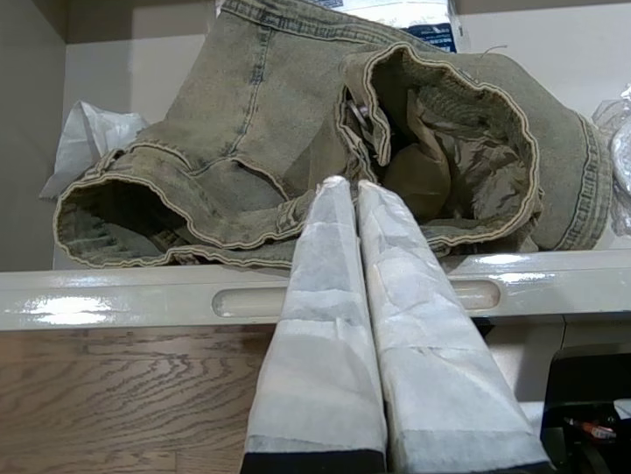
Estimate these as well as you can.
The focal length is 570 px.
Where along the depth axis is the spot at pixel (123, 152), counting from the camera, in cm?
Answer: 34.8 cm
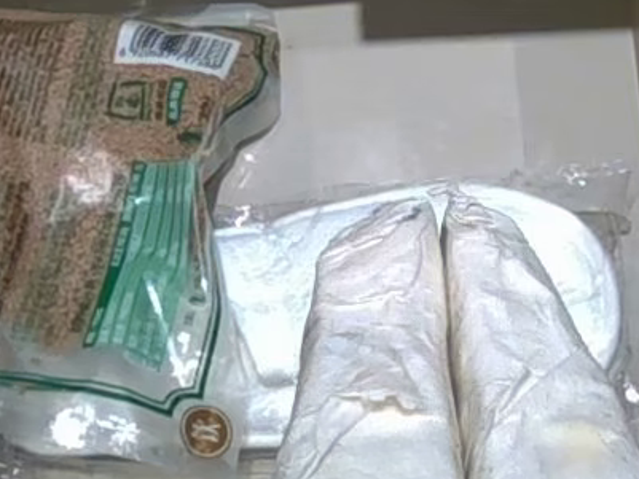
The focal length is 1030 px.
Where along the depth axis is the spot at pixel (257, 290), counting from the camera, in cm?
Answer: 44.4 cm
